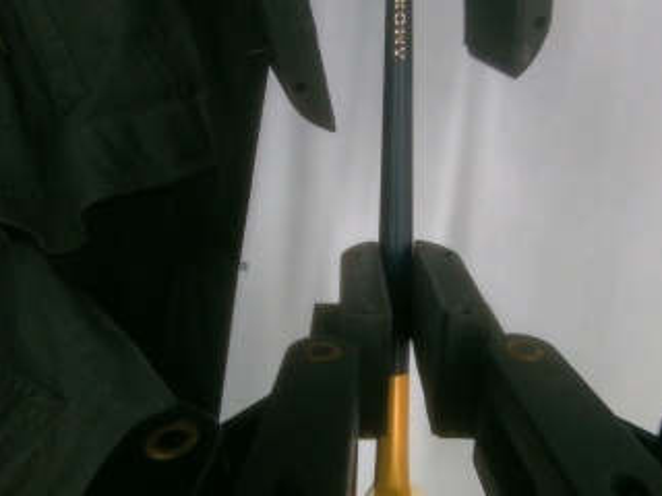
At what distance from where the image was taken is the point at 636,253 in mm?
172

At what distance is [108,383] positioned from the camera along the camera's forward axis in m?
0.214

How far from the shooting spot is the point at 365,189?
0.552ft

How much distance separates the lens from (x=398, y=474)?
0.091m

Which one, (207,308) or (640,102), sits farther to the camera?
(207,308)

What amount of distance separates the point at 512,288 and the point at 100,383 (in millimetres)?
189

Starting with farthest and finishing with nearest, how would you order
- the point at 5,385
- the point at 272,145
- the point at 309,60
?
the point at 5,385 → the point at 272,145 → the point at 309,60

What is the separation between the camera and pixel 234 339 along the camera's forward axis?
0.551 ft

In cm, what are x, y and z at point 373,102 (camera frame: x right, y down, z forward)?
(1.6, -5.4, 16.7)

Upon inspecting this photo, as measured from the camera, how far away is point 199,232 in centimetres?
24.9

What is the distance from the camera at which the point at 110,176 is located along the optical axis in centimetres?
21.4

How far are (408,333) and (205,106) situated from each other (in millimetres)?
184

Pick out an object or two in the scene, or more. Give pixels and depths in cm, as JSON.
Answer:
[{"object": "dark sleeve", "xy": [40, 207], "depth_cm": 21.4}]

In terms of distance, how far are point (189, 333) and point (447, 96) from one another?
0.553ft

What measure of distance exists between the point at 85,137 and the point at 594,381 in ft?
0.803

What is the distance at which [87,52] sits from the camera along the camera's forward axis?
0.216m

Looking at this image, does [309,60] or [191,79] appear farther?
[191,79]

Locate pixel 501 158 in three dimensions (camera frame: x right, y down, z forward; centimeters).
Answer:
(6.6, -3.5, 16.9)
